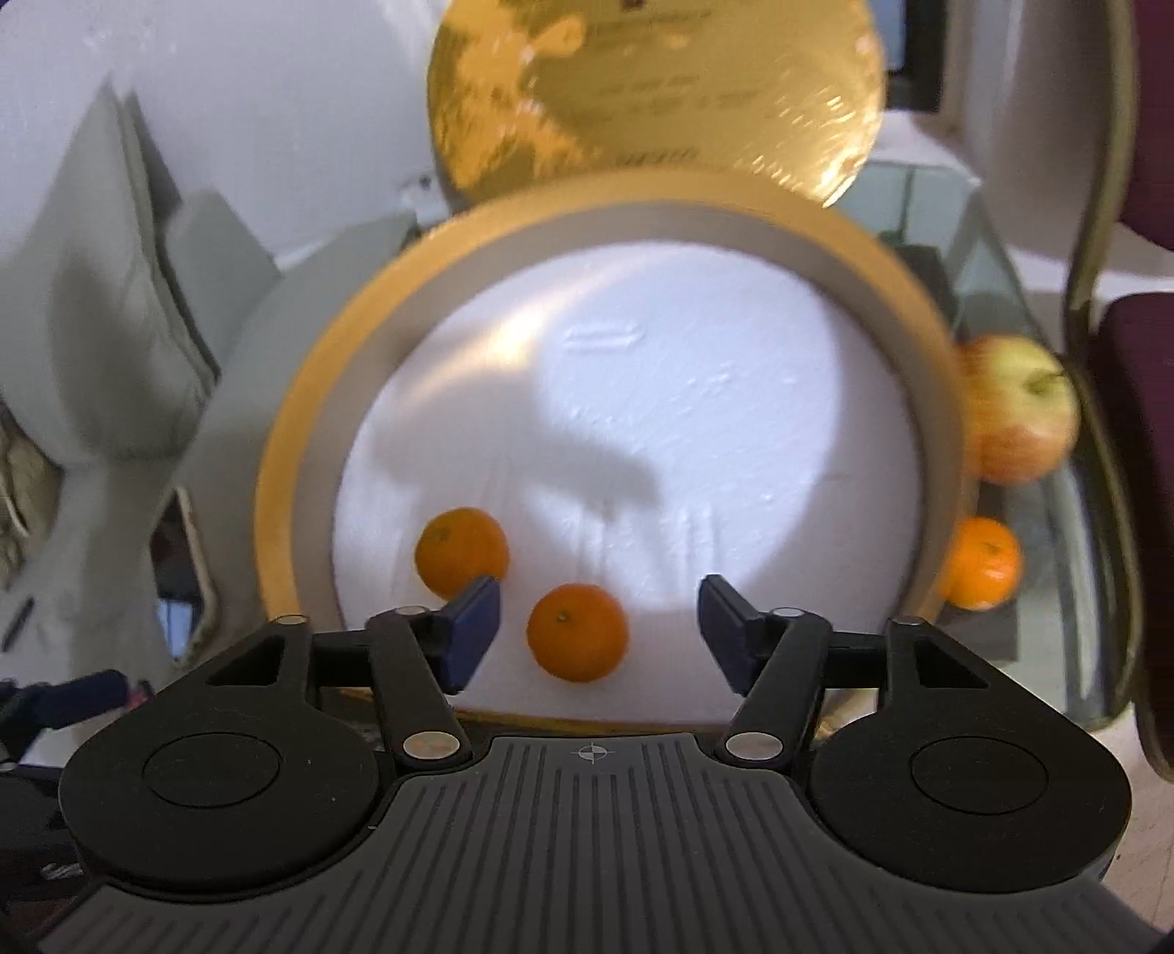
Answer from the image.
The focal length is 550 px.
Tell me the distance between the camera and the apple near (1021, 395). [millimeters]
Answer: 200 mm
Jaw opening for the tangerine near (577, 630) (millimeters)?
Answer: 44 mm
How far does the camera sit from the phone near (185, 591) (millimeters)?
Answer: 342 mm
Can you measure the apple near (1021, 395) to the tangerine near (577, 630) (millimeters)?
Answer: 234 mm
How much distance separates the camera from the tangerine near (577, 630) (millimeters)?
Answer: 227 mm
